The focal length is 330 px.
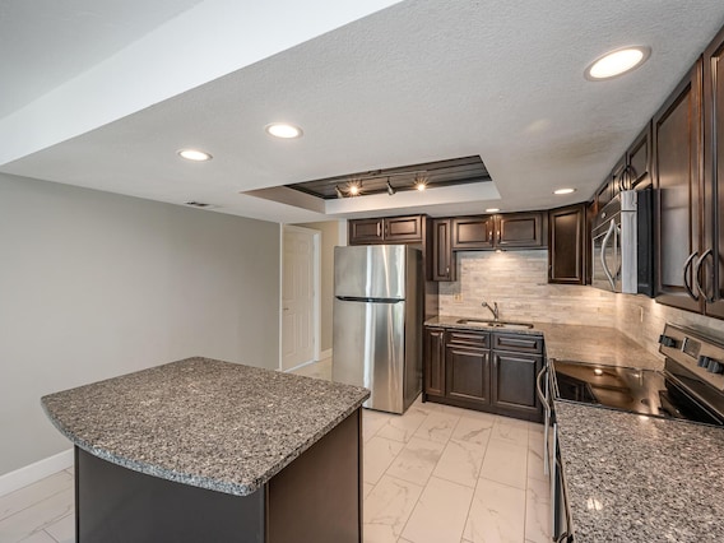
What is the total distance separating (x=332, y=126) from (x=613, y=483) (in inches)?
62.9

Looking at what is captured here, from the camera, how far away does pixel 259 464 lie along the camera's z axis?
39.0 inches

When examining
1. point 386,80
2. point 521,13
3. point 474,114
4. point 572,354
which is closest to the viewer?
point 521,13

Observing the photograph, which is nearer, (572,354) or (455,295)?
(572,354)

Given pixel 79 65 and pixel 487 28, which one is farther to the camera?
pixel 79 65

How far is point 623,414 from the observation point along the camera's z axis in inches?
53.5

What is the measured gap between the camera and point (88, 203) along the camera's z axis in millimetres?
2684

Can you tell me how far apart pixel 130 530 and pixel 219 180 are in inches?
78.1

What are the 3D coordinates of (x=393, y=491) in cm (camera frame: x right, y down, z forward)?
(21, 150, 225)

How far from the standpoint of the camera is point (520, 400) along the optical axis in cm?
321

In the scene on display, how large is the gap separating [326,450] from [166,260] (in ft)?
8.75

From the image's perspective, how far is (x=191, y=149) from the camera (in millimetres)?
1784

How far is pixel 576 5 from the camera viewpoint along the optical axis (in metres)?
0.79

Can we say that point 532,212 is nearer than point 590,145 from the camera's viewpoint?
No

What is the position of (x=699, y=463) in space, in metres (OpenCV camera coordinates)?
(1.03, 0.59, 0.99)

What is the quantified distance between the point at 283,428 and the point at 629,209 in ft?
5.32

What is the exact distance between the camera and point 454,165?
2.58m

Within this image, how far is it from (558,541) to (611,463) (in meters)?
0.32

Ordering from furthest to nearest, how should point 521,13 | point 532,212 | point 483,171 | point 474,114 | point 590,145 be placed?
1. point 532,212
2. point 483,171
3. point 590,145
4. point 474,114
5. point 521,13

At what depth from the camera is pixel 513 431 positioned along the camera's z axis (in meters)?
3.02

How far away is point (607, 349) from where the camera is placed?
2.39 metres

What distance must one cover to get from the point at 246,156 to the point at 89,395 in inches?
55.4

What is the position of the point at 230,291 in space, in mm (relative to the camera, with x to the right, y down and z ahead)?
(-1526, 229, 3857)
